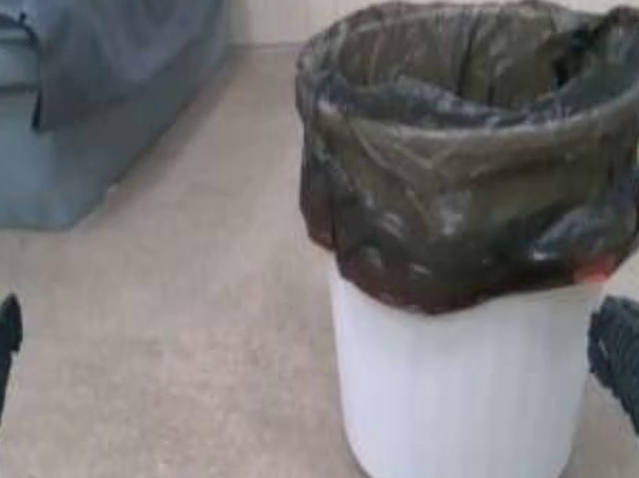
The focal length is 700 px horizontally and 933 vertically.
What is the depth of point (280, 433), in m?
0.66
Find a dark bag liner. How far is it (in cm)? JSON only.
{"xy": [473, 175], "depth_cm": 41.8}
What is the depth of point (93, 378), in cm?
76.2
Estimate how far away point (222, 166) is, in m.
1.19
